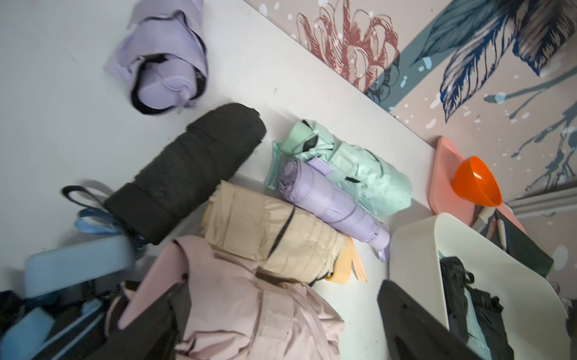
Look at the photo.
As for the spot at pixel (x=347, y=293) and the spot at pixel (x=205, y=292), the farther away is the spot at pixel (x=347, y=293).
Comparing the spot at pixel (x=383, y=82) with the spot at pixel (x=308, y=99), the nearer to the camera is the spot at pixel (x=308, y=99).
The camera sees the spot at pixel (x=245, y=337) at a depth of 138 mm.
The depth of the spot at pixel (x=298, y=38) is 442 mm.
As the crow flies, the spot at pixel (x=245, y=337) to the spot at pixel (x=298, y=38) is 494 mm.
The spot at pixel (x=383, y=182) appears at a camera distance of 254 mm.
The straight-line distance between the spot at pixel (x=205, y=292) and the spot at pixel (x=308, y=99) is 315 mm.
